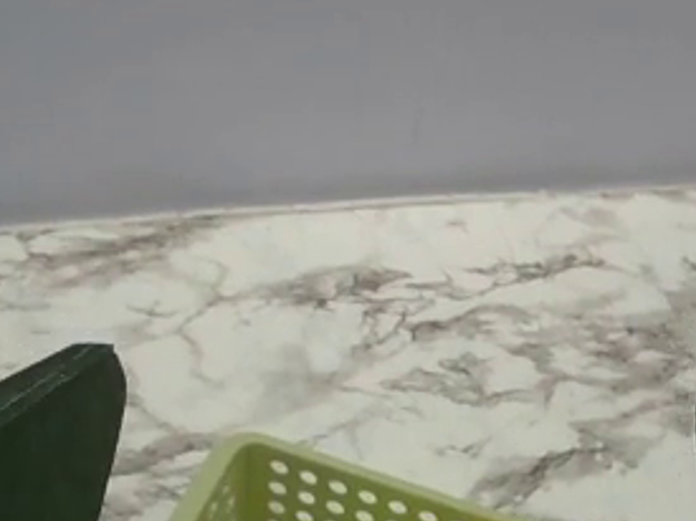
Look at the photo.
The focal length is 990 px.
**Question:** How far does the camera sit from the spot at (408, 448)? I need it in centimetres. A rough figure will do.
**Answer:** 57 cm

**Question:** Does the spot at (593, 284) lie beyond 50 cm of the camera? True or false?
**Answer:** True

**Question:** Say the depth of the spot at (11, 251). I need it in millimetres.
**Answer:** 674 mm

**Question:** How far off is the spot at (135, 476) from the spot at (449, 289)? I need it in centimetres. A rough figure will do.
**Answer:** 24 cm

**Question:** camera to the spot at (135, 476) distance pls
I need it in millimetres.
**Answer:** 550 mm

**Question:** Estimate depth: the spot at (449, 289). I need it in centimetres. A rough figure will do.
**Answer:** 67 cm

